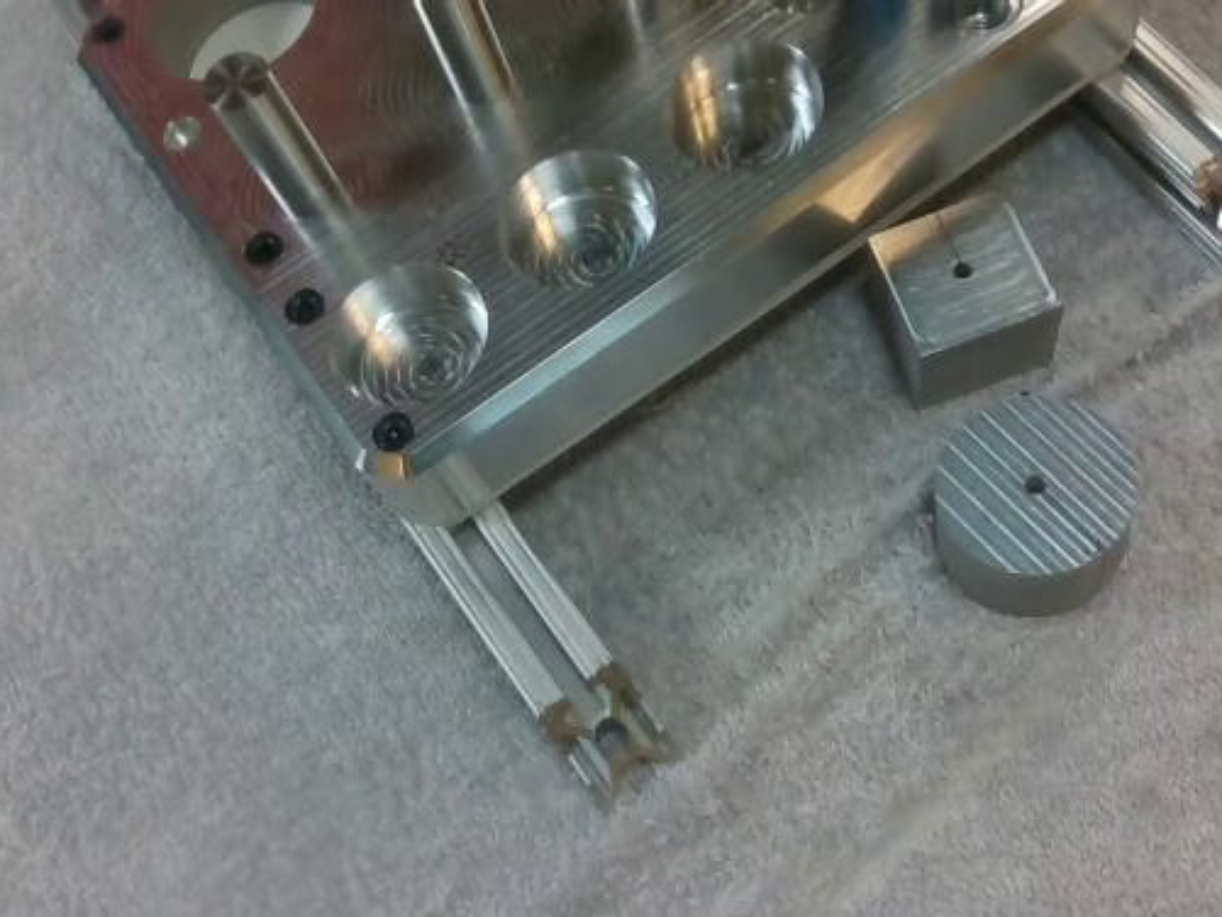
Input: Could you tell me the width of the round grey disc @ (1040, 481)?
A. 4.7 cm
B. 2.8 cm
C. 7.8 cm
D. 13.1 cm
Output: A
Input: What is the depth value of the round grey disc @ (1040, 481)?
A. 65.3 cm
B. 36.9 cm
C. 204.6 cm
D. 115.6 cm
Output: B
